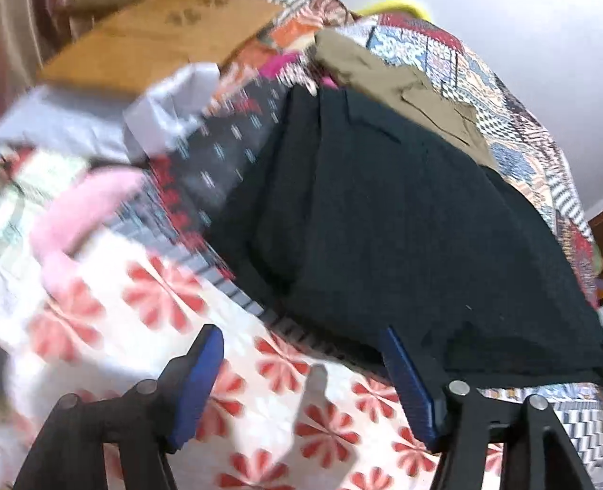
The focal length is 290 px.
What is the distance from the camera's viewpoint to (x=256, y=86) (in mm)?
230

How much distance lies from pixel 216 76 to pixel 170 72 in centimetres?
9.9

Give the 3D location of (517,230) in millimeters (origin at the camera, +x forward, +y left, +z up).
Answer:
(226, -208, 17)

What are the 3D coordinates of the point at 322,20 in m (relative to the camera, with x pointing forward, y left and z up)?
(0.728, -0.064, 0.711)

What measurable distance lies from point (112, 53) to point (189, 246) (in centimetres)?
47.1

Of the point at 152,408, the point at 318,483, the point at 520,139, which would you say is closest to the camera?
the point at 152,408

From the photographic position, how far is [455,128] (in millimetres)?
363

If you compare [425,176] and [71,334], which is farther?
[425,176]

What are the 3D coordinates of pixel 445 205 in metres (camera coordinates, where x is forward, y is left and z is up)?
(0.207, -0.111, 0.032)

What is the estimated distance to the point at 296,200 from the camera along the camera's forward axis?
159 mm

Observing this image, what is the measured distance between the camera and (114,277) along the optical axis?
11.4 centimetres

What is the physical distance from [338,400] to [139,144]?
35.9 cm

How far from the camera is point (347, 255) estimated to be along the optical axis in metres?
0.155

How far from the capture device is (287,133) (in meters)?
0.186

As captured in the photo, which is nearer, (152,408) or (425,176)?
(152,408)

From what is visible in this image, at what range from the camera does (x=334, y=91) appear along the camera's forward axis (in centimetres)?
21.3

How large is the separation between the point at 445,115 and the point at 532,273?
10.71 inches

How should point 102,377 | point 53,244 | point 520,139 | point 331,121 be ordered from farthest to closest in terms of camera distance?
point 520,139, point 53,244, point 331,121, point 102,377

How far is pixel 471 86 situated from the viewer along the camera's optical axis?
1.758 feet

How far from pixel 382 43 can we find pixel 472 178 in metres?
0.478

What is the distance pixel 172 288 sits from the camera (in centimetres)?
12.3

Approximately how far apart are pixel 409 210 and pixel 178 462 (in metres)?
0.197

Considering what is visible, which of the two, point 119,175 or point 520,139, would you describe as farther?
point 520,139
